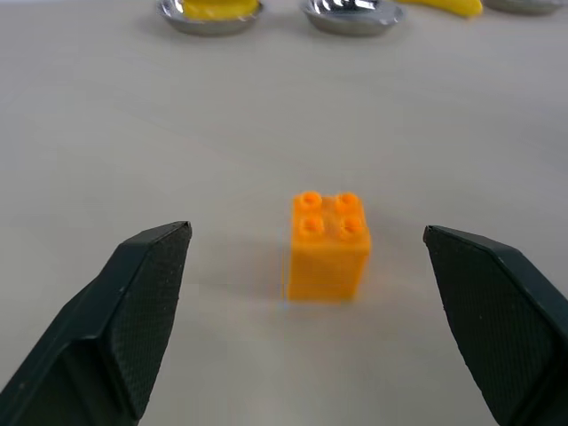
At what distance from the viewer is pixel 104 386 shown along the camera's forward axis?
0.061 metres

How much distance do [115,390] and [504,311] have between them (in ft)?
0.244

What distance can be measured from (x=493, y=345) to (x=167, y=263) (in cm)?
7.2

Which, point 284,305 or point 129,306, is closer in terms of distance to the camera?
point 129,306

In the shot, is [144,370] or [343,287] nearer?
[144,370]

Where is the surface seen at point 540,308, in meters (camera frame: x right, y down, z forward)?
(0.045, 0.017, 0.061)

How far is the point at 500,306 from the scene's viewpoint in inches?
2.72

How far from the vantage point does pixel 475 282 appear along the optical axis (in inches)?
3.04

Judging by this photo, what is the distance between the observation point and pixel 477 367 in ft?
0.242

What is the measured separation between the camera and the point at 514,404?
64 millimetres

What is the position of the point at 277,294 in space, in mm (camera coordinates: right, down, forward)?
(-3, 36, 160)

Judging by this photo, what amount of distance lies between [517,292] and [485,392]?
2.3cm

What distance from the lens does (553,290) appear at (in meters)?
0.064

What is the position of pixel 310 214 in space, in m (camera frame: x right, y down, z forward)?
(0.011, 0.000, 0.154)

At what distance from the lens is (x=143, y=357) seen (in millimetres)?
69

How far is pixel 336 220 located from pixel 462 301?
0.244ft

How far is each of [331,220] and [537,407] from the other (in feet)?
0.325

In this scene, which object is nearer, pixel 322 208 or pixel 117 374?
pixel 117 374

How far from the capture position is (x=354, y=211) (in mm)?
154

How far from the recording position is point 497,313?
69 millimetres
